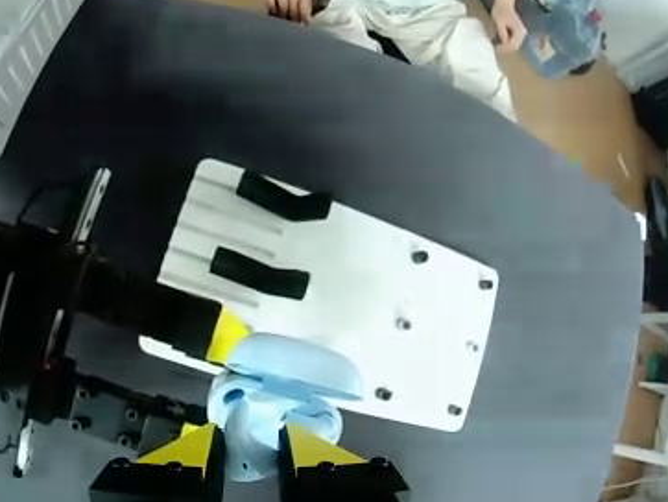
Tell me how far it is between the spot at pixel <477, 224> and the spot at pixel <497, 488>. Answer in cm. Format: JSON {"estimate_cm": 28.7}
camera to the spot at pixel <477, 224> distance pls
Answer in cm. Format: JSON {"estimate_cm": 38.1}
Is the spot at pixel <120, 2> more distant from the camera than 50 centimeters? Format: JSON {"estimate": false}
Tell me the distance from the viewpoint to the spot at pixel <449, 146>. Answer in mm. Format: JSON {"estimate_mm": 386}
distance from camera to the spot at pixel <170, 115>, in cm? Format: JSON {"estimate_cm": 29.8}
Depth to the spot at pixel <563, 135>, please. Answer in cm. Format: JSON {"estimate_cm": 163.1}
